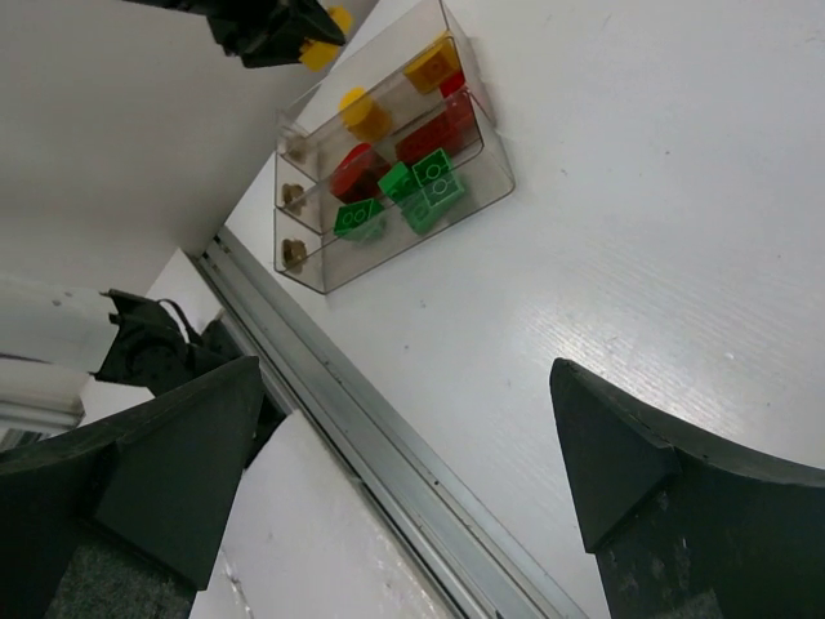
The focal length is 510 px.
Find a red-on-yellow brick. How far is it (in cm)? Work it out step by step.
Location: (436, 63)
Endpoints: (424, 52), (445, 78)
Span in the image = √((445 − 424)² + (78 − 52)²) = 33 px
Actual span ≈ 3.6 cm
Distance = focal length × actual span / span in the image = 510 × 3.6 / 33 = 55.6 cm
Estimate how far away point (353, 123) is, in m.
0.552
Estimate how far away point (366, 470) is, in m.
0.421
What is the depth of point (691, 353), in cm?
30.6
